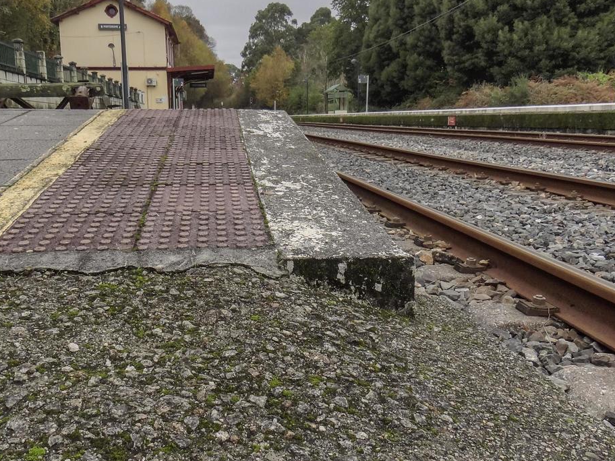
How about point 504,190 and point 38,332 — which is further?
point 504,190

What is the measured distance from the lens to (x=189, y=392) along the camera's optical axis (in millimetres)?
1662

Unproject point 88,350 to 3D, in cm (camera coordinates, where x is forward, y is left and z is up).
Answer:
(184, 82, -45)

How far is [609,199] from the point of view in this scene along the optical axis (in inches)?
226

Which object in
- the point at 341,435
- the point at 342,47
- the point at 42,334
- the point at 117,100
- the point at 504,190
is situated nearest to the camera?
the point at 341,435

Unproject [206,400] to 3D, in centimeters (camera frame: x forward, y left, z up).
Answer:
(164, 33, -55)

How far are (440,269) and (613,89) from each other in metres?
25.9

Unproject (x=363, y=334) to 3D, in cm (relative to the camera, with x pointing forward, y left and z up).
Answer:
(225, -24, -45)

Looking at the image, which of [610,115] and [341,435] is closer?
[341,435]

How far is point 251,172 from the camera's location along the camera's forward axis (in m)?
4.42

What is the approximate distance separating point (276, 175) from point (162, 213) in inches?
50.9

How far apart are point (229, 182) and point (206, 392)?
262cm

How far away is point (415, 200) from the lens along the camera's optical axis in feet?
20.4

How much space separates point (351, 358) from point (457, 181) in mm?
5986

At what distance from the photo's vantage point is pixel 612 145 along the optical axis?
9967mm

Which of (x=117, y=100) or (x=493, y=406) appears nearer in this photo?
(x=493, y=406)

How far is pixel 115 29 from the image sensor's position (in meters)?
40.3

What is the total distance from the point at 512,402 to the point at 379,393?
1.80 feet

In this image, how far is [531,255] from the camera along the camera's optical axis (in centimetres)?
335

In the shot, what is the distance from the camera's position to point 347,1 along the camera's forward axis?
6043 centimetres

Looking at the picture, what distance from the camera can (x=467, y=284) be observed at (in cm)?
355

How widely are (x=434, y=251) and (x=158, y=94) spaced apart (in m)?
42.7

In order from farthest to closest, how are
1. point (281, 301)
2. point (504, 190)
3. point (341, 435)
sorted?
point (504, 190), point (281, 301), point (341, 435)
